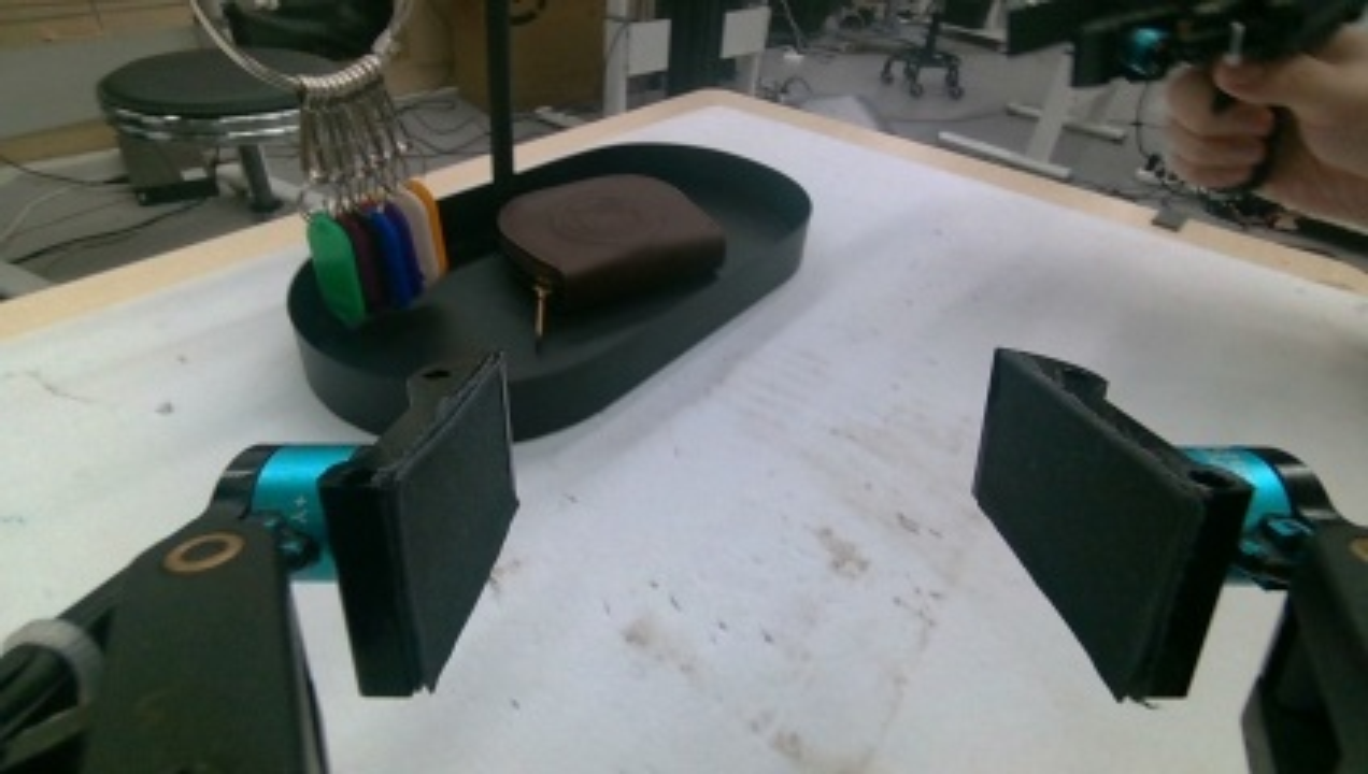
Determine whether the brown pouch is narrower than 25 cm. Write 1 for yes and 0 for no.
1

